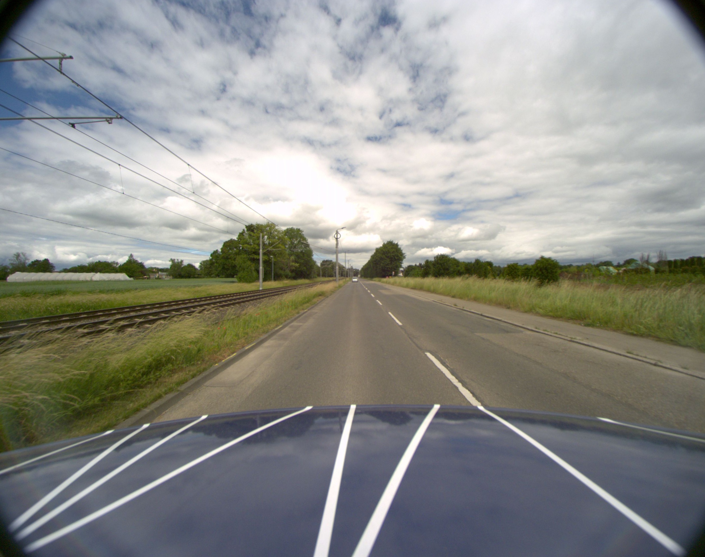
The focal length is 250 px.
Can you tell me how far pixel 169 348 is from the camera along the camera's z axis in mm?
3643

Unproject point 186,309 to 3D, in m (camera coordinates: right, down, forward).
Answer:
(-8.68, 1.48, 12.85)

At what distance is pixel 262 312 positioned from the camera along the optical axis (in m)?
10.5

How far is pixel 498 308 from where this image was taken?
1197 centimetres

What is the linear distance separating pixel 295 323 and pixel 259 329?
1.74 meters

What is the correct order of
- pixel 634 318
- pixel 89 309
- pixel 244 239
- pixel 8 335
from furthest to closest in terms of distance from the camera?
pixel 244 239 → pixel 89 309 → pixel 8 335 → pixel 634 318

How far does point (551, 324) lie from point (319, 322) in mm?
8082

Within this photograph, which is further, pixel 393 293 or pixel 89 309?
pixel 393 293

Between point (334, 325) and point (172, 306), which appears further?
point (172, 306)

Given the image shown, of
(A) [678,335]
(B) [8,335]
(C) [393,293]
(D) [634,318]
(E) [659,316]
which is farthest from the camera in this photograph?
(C) [393,293]

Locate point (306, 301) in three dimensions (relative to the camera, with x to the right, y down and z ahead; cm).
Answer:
(-249, 108, 1303)

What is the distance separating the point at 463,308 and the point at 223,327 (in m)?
11.2

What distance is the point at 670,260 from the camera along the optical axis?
44094 mm

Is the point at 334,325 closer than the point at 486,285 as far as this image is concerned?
Yes

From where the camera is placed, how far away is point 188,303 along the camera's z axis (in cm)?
1747

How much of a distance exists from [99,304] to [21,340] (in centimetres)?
1026

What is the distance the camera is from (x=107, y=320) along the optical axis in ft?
34.2

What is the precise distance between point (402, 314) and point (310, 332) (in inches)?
193

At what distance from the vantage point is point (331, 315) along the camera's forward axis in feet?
37.4

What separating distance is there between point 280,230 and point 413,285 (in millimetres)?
42216

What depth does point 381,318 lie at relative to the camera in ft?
33.0

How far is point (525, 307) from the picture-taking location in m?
10.6

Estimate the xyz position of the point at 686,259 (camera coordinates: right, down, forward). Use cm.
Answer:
(5393, -360, 4012)
